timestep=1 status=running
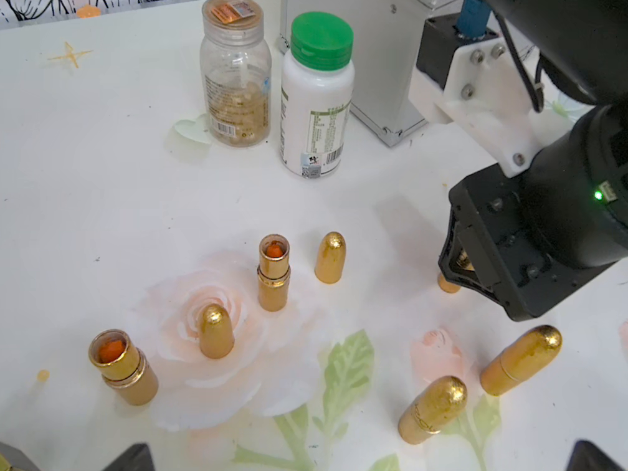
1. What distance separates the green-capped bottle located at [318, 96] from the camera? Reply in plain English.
By my estimate, the green-capped bottle located at [318, 96] is 282 millimeters from the camera.
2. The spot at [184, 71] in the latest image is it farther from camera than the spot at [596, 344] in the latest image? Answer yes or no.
Yes
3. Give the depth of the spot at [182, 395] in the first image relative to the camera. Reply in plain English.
The spot at [182, 395] in the first image appears at a camera distance of 251 millimeters.
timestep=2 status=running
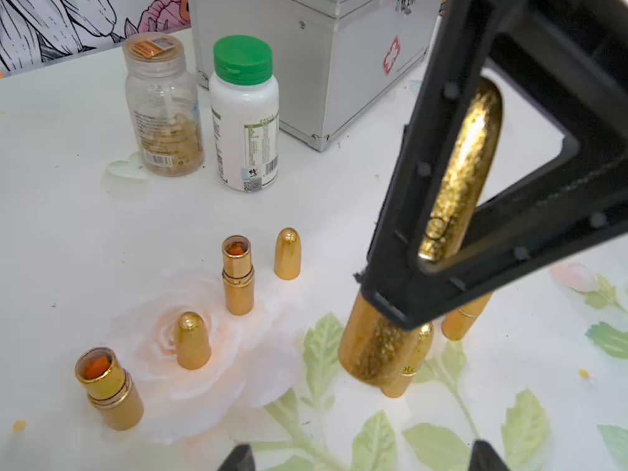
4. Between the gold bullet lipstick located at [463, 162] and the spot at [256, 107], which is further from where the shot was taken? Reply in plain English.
Comparing the gold bullet lipstick located at [463, 162] and the spot at [256, 107], the more distant object is the spot at [256, 107].
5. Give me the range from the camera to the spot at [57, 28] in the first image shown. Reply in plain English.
The camera is separated from the spot at [57, 28] in the first image shown by 419 millimeters.
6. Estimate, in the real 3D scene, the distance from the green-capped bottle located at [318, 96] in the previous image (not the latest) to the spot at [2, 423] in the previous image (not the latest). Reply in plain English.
The estimated distance from the spot at [2, 423] in the previous image (not the latest) to the green-capped bottle located at [318, 96] in the previous image (not the latest) is 244 millimeters.
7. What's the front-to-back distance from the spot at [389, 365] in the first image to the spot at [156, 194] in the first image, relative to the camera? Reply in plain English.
The front-to-back separation from the spot at [389, 365] in the first image back to the spot at [156, 194] in the first image is 60 millimeters.
